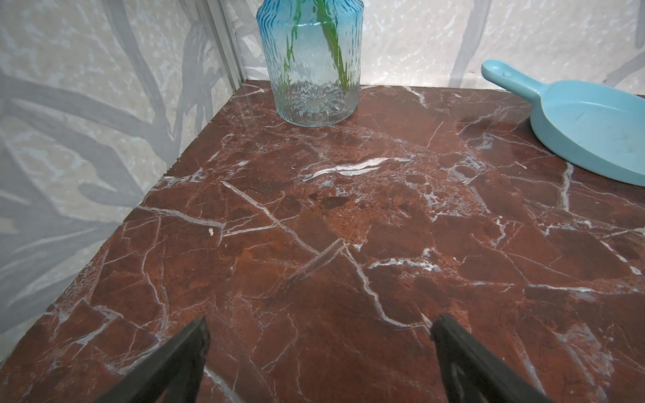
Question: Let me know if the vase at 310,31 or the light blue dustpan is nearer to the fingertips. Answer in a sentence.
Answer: Of the vase and the light blue dustpan, the one closer to the gripper's fingertips is the vase.

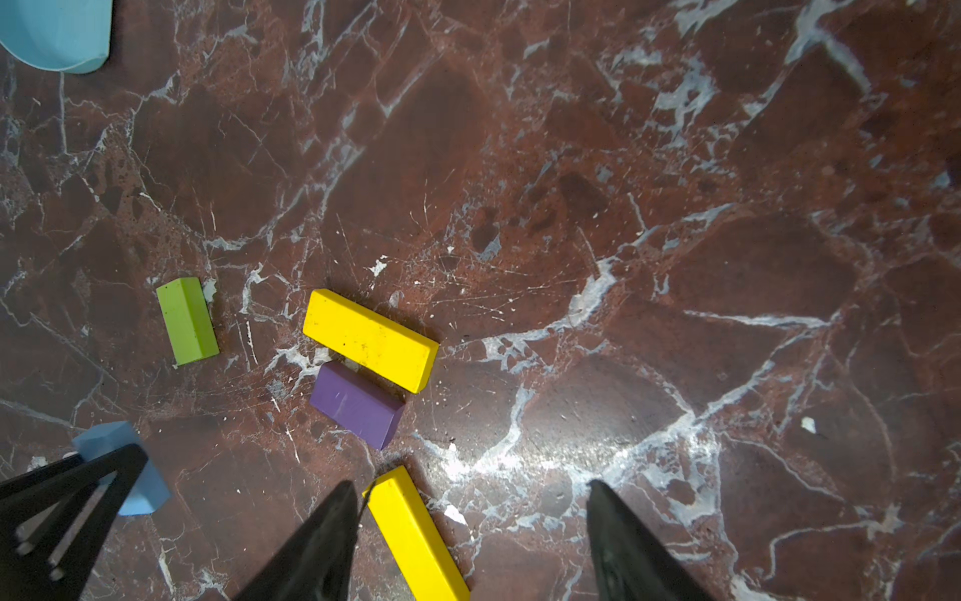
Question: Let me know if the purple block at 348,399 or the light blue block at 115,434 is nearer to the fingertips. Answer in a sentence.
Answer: Of the purple block at 348,399 and the light blue block at 115,434, the one closer to the gripper's fingertips is the purple block.

